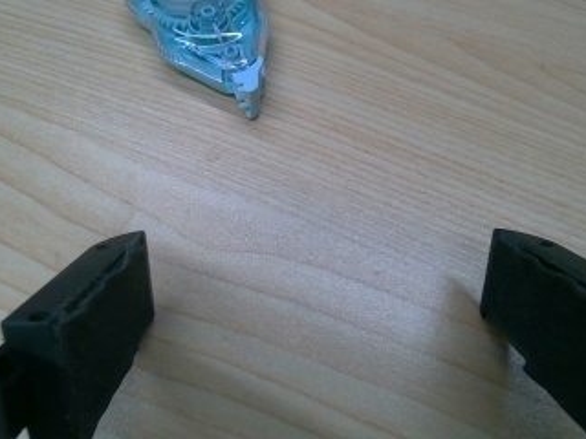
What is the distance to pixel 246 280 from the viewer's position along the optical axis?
10.8 cm

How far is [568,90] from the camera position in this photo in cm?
14.6

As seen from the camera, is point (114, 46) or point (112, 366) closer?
point (112, 366)

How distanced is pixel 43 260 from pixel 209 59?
0.081 meters

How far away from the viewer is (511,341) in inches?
3.23

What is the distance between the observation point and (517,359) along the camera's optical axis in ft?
0.333

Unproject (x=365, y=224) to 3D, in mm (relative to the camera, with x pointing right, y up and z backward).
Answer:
(21, -1, -118)

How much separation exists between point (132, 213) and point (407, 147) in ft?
0.292

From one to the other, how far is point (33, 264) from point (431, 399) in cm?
11.1

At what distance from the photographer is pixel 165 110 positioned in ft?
0.445

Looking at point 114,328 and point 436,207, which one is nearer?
point 114,328

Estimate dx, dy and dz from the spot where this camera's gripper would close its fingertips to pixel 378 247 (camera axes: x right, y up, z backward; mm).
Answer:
(19, -2, -2)

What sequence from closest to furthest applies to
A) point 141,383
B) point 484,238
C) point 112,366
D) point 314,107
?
point 112,366 < point 141,383 < point 484,238 < point 314,107

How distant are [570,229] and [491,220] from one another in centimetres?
2.3

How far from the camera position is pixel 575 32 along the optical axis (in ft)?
0.530

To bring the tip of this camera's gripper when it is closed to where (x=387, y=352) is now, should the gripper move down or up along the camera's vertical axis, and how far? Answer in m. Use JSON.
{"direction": "down", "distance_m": 0.027}

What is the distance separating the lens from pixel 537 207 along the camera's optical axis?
0.403 feet

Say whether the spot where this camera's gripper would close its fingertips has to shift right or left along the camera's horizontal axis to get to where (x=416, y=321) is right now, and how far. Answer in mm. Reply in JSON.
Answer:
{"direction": "right", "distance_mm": 27}

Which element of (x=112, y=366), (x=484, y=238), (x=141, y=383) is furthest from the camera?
(x=484, y=238)

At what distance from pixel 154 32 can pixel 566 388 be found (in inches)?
6.10

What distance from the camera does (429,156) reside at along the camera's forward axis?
0.130 m

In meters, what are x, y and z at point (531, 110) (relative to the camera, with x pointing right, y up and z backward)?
(0.084, 0.038, -0.141)

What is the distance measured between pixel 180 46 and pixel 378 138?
75 mm

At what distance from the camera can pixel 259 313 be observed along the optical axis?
10.4 cm

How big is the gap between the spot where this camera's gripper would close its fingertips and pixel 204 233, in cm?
3.1

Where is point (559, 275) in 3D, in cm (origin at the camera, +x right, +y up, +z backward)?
(4.5, -1.0, -6.9)

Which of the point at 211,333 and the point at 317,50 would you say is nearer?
the point at 211,333
